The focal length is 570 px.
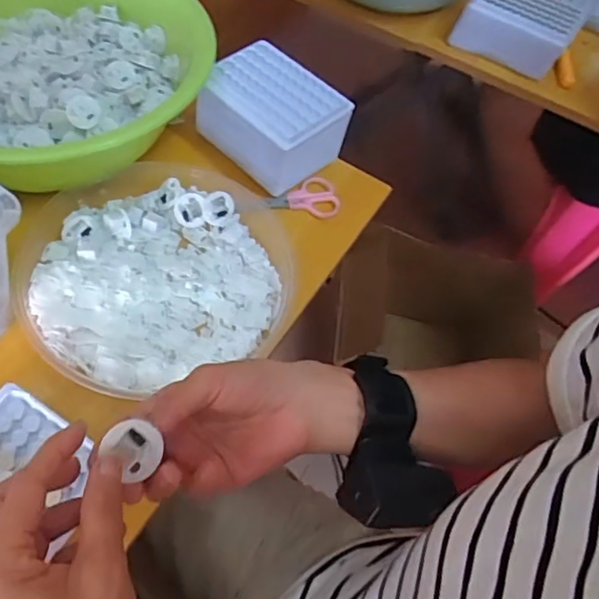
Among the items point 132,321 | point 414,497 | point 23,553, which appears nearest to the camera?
point 23,553

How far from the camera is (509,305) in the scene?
1.071 meters

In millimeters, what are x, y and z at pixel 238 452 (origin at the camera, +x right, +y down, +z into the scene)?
(-38, 88, 347)

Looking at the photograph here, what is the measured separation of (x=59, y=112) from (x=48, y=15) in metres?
0.178

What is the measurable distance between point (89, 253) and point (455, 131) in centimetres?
101.1

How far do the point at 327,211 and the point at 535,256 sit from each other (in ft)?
1.901

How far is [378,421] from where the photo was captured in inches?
14.68

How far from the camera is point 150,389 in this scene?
17.00 inches

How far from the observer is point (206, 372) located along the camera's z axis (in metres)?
0.340

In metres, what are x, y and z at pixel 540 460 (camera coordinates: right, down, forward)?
(0.104, 0.069, 0.287)

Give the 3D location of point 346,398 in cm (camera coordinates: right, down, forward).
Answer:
(2.6, 5.9, 36.9)

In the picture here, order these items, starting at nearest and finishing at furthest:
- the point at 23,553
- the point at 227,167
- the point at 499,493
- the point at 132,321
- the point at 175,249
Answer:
the point at 23,553 < the point at 499,493 < the point at 132,321 < the point at 175,249 < the point at 227,167

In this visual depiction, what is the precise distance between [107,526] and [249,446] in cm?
10.6

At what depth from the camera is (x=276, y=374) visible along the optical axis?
1.172 ft

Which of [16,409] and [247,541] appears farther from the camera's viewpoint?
[247,541]

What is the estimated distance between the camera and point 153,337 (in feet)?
1.521

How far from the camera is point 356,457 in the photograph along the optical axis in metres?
0.366

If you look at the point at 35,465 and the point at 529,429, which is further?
the point at 529,429

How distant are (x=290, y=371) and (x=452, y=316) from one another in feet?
2.613

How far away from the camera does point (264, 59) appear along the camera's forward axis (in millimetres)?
562

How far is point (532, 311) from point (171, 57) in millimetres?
777

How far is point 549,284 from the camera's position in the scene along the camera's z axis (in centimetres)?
103.8

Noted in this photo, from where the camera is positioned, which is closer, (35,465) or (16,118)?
(35,465)
